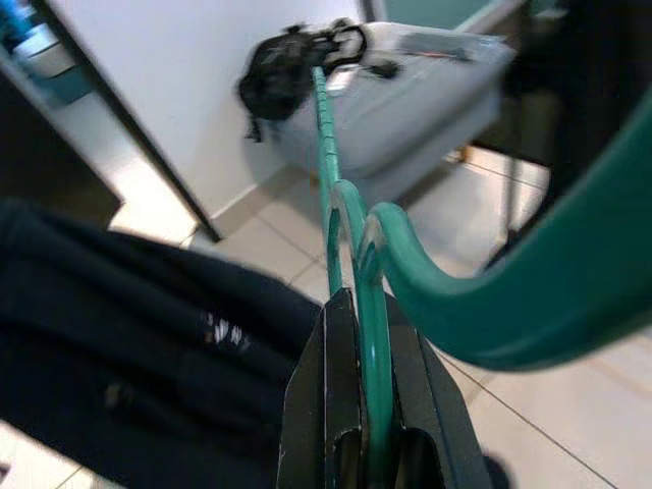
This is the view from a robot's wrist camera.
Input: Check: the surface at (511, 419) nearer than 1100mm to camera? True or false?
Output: True.
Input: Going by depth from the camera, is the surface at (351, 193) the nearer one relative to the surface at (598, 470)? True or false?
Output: True.
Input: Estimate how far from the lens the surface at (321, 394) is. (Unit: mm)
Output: About 70mm.
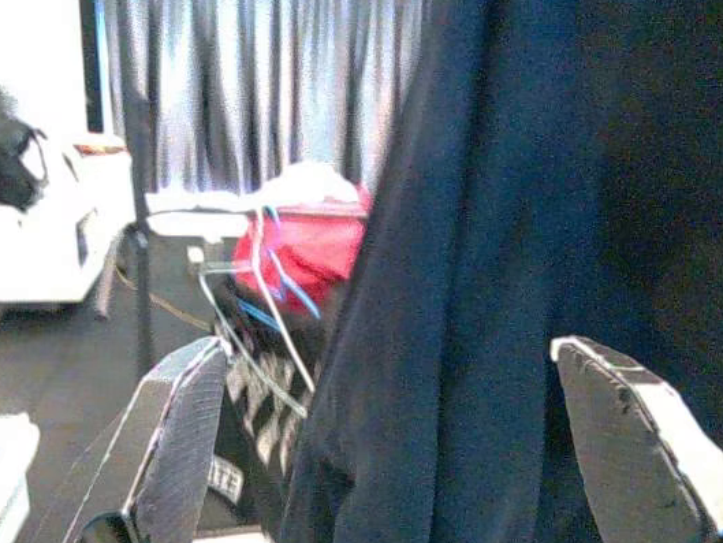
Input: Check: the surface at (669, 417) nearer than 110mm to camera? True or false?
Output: True.
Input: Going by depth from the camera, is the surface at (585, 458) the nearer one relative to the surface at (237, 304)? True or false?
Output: True.
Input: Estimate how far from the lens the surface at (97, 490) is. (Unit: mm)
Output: About 68mm.
